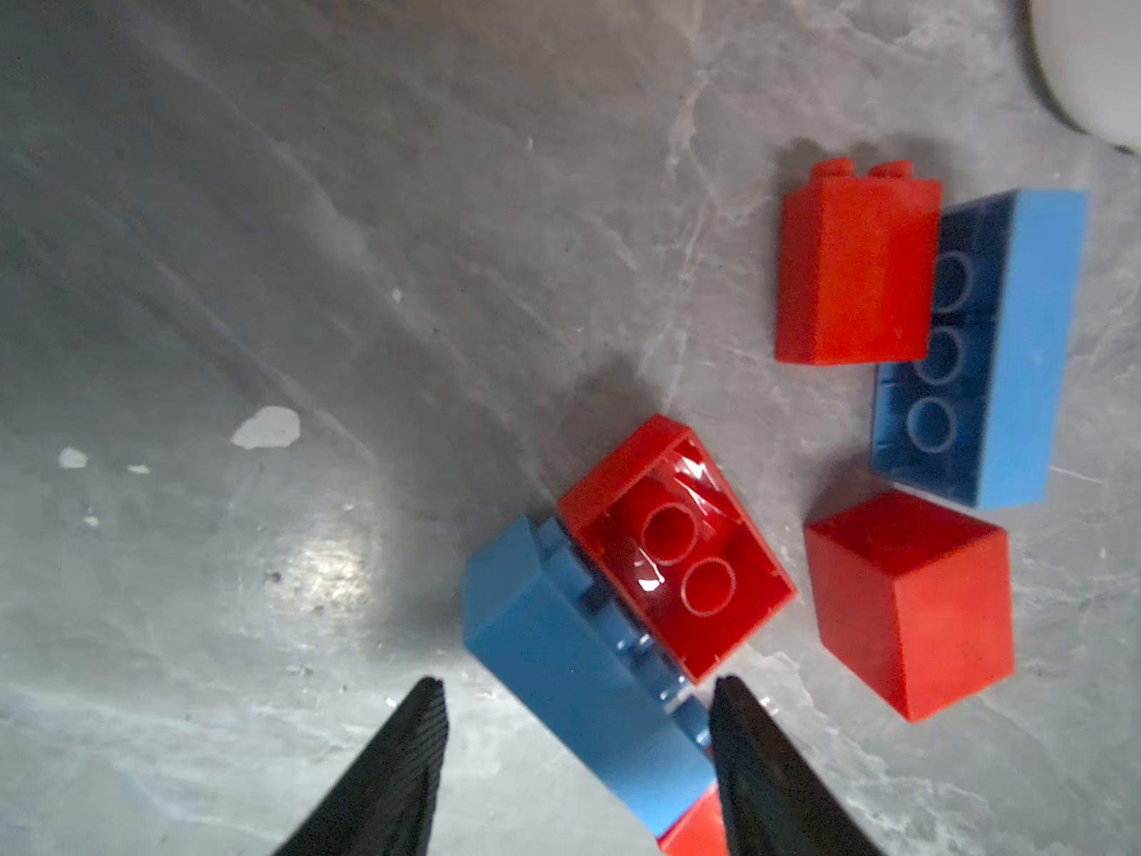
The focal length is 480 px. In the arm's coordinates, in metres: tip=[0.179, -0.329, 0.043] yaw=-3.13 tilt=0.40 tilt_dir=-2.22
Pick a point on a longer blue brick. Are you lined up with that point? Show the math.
Longer blue brick: at (986, 354)
Going straight down, the gripper lands at: (592, 699)
Offset right in the image ≈ 0.091 m
Offset up in the image ≈ 0.063 m
Image right, in the arm's axes = (cos(yaw), sin(yaw)) = (cos(-3.13), sin(-3.13)) = (-1.000, -0.012)
Image up, in the arm's axes = (-sin(yaw), cos(yaw)) = (0.012, -1.000)
Move = offset right × image right + offset up × image up = 0.091 × (-1.000, -0.012) + 0.063 × (0.012, -1.000) = (-0.090, -0.064) m
New position = tip + move = (0.179, -0.329) + (-0.090, -0.064) = (0.089, -0.393) m
Length of the move = √((-0.090)² + (-0.064)²) = 0.110 m
Lined up (within 0.02 m)? 0.110 ≥ 0.02, so no
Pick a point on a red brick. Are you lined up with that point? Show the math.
Red brick: at (672, 572)
Going straight down, the gripper lands at: (592, 699)
Offset right in the image ≈ 0.021 m
Offset up in the image ≈ 0.019 m
Image right, in the arm's axes = (cos(yaw), sin(yaw)) = (cos(-3.13), sin(-3.13)) = (-1.000, -0.012)
Image up, in the arm's axes = (-sin(yaw), cos(yaw)) = (0.012, -1.000)
Move = offset right × image right + offset up × image up = 0.021 × (-1.000, -0.012) + 0.019 × (0.012, -1.000) = (-0.021, -0.019) m
New position = tip + move = (0.179, -0.329) + (-0.021, -0.019) = (0.158, -0.348) m
Length of the move = √((-0.021)² + (-0.019)²) = 0.028 m
Lined up (within 0.02 m)? 0.028 ≥ 0.02, so no
